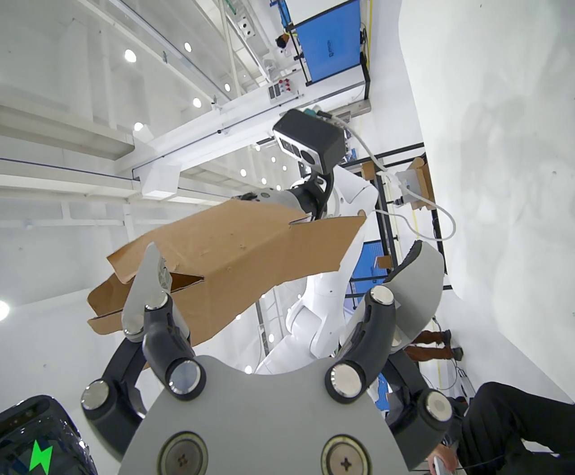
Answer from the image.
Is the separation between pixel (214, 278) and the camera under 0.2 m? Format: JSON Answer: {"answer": true}
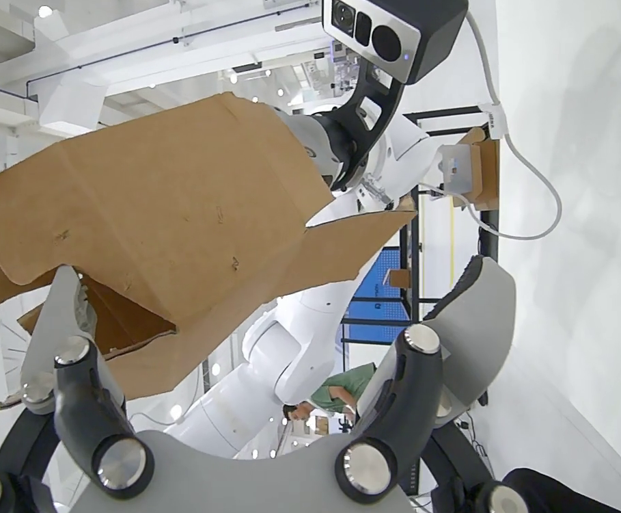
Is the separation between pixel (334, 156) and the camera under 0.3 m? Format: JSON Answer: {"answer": true}
